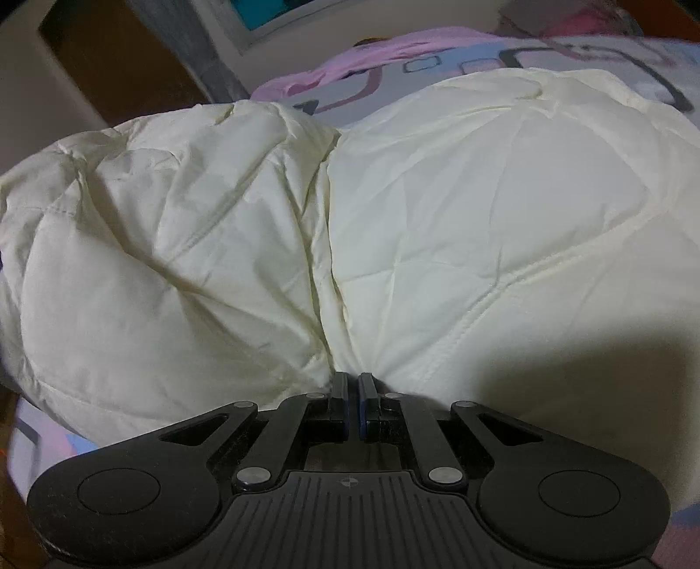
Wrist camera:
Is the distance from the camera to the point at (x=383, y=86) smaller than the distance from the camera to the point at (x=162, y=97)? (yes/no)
Yes
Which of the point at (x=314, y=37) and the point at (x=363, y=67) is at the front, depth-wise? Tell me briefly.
The nearer one is the point at (x=363, y=67).
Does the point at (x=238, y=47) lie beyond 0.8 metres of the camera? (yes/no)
Yes
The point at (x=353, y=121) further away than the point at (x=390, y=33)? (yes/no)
No
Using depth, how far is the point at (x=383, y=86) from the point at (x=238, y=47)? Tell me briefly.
Estimated: 1.65 metres.
